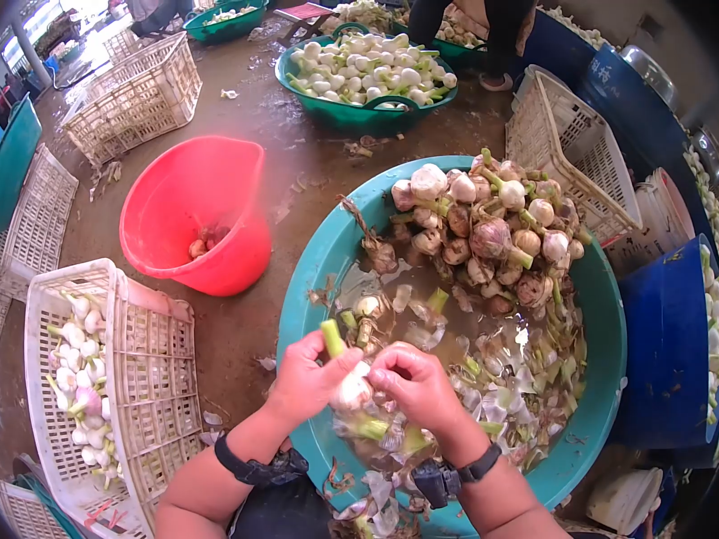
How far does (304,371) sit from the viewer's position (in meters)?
0.255

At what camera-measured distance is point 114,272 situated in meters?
0.286

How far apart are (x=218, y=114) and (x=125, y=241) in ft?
2.328

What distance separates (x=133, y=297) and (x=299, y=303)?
11.25 inches

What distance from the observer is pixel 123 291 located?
12.32 inches

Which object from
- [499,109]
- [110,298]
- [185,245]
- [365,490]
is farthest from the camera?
[499,109]

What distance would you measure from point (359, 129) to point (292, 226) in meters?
0.336

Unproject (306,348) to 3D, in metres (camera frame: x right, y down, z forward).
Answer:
(-0.053, 0.080, 0.268)

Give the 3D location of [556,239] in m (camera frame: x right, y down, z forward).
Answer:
(0.324, -0.050, 0.367)

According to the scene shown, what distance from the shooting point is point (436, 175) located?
39.7cm

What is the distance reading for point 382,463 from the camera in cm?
39.7

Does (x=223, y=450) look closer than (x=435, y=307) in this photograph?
Yes

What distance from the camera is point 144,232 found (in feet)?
1.350

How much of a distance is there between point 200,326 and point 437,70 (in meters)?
0.991

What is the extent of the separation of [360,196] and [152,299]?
422 mm

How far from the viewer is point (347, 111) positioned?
0.620 meters

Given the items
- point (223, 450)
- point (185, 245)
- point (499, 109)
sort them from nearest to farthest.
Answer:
point (223, 450) → point (185, 245) → point (499, 109)

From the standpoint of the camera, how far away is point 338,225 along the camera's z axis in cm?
42.4

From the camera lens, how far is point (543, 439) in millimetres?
421

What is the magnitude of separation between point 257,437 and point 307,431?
0.120 meters

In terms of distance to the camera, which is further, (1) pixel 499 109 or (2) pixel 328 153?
(1) pixel 499 109

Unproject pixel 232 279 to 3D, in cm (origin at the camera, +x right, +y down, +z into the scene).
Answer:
(-22.9, 1.8, 46.1)

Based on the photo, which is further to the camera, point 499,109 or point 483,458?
point 499,109
